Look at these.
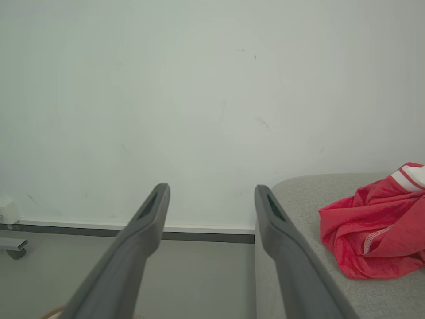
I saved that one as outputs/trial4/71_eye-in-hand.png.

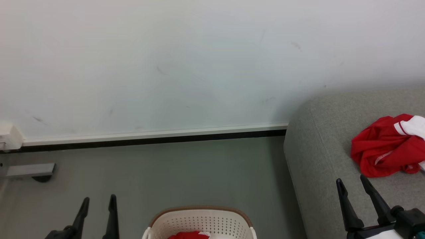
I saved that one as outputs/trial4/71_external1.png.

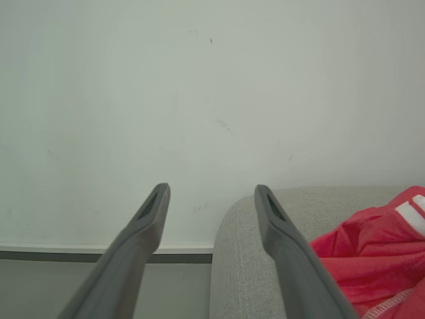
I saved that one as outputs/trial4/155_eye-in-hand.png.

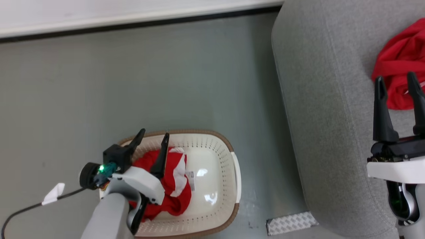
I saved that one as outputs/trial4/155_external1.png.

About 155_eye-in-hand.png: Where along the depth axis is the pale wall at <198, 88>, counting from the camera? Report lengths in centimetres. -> It's 46.4 cm away.
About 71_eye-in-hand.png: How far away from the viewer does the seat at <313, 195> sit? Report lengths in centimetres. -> Around 40.2 cm.
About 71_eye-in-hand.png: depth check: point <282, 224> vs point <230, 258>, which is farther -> It would be point <230, 258>.
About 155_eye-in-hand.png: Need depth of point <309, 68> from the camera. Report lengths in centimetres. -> It's about 44.3 cm away.
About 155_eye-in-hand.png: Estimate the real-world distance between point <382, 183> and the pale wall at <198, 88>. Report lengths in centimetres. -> 51.4 cm or so.
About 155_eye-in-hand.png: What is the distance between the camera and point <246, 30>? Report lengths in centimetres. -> Around 42.3 cm.
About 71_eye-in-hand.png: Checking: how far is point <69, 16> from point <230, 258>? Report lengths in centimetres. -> That's roughly 83.9 cm.
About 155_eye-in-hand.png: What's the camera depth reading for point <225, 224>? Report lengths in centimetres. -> Somewhere near 36.8 cm.
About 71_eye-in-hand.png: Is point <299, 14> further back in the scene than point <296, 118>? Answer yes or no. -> No.
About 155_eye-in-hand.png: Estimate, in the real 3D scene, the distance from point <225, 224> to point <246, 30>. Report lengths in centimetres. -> That's roughly 36.4 cm.
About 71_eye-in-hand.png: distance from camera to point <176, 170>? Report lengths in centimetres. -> Maybe 69.7 cm.
